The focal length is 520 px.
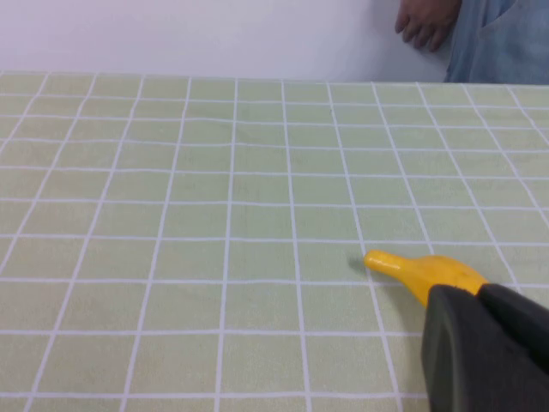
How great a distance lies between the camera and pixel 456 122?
1.658 feet

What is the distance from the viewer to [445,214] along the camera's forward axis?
1.320 feet

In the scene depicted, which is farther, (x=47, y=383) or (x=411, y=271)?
(x=411, y=271)

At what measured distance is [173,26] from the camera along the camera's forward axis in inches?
29.66

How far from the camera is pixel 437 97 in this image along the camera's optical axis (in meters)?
0.540

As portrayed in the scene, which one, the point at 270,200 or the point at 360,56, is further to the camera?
the point at 360,56

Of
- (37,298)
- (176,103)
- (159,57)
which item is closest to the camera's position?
(37,298)

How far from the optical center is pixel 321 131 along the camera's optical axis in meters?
0.484

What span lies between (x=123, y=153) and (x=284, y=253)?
0.582ft

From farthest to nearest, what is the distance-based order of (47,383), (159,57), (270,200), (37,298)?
1. (159,57)
2. (270,200)
3. (37,298)
4. (47,383)

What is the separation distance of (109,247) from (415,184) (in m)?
0.245

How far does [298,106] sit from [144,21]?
35.4 centimetres

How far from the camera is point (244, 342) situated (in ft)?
1.012

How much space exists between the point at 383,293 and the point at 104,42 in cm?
61.1

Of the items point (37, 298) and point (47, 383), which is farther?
point (37, 298)

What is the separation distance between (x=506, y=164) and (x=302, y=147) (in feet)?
0.581

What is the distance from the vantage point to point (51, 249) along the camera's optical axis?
35.8 cm

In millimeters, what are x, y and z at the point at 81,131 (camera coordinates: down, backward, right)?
(-77, -468, -169)

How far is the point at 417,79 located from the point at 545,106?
0.307m

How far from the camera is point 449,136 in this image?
485mm

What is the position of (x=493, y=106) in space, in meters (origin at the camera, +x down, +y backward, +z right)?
(-0.113, -0.531, 0.225)

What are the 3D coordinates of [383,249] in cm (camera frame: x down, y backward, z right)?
(2.3, -37.1, 8.0)

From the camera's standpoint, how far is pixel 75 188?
408 millimetres
